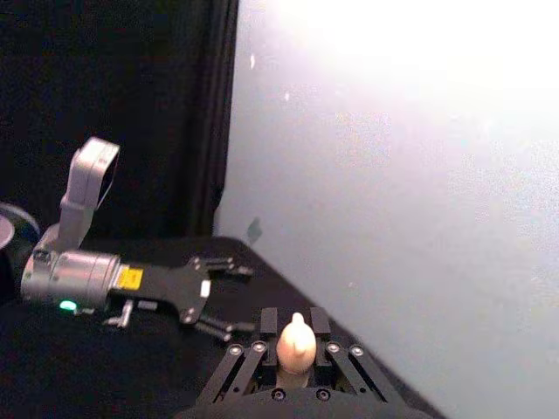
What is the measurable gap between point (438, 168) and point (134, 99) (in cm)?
74.6

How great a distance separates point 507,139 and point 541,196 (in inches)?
2.83

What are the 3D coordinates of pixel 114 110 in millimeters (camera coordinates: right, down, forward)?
(-406, -248, 853)

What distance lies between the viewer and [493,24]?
389 mm

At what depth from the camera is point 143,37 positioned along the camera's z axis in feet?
2.751

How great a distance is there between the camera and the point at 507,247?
0.379 metres

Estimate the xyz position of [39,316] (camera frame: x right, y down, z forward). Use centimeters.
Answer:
(-33.7, 15.1, 48.2)

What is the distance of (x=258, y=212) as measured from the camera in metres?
0.841

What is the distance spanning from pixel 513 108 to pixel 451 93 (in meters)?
0.079

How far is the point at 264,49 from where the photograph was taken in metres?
0.811

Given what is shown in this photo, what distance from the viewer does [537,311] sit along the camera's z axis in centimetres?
35.5

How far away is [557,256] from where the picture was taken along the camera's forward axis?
340mm

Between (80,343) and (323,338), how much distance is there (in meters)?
0.427

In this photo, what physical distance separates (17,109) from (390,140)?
804 mm

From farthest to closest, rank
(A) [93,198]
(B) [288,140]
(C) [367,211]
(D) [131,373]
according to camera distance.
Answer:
(B) [288,140] > (C) [367,211] > (D) [131,373] > (A) [93,198]

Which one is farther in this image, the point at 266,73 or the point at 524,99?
the point at 266,73

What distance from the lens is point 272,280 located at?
2.346ft

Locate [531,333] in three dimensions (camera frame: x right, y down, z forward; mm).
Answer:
(268, 131, 360)

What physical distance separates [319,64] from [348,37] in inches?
3.10

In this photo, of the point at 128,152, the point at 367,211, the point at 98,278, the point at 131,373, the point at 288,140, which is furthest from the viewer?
the point at 128,152

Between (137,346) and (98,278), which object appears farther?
(137,346)

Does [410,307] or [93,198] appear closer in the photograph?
[93,198]

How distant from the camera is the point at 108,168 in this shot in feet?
0.869
